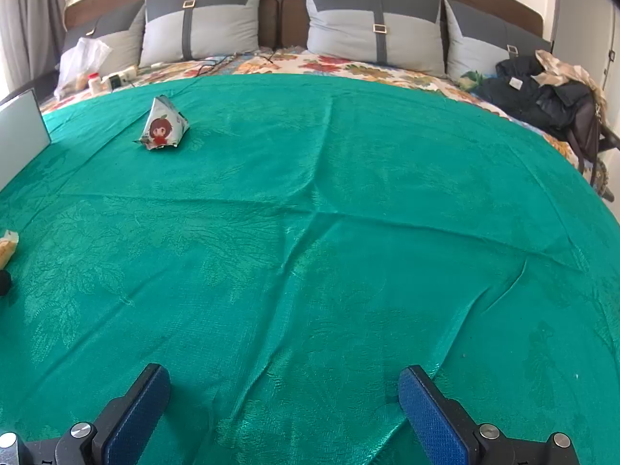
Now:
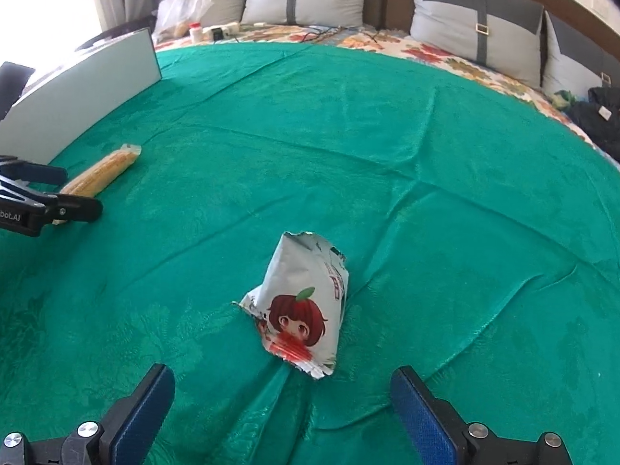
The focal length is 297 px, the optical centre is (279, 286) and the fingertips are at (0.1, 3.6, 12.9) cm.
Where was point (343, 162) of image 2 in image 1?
[225, 211]
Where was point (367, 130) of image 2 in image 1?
[253, 162]
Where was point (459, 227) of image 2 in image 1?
[374, 259]
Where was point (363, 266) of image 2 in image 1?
[257, 346]
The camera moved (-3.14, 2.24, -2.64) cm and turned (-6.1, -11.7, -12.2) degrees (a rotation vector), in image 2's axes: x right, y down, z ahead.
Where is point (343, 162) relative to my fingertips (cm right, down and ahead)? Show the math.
Same point in image 1: (225, 211)
Lens distortion: too large to triangulate
Depth by eye ≈ 19.6 cm
Right of the camera ≈ 4.6 cm
Down from the camera ≈ -8.8 cm
From the fingertips = (right, down, depth) - fingertips = (4.6, -8.8, 19.6) - (0.1, 3.6, 12.9) = (4.5, -12.4, 6.7) cm
Between the fingers? no
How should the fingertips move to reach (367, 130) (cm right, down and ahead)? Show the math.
Same point in image 1: (253, 162)
Lens distortion: too large to triangulate
Depth by eye ≈ 22.2 cm
Right of the camera ≈ 7.6 cm
Down from the camera ≈ -13.4 cm
From the fingertips = (right, down, depth) - fingertips = (7.6, -13.4, 22.2) - (0.1, 3.6, 12.9) = (7.5, -17.0, 9.3) cm
Between the fingers? no
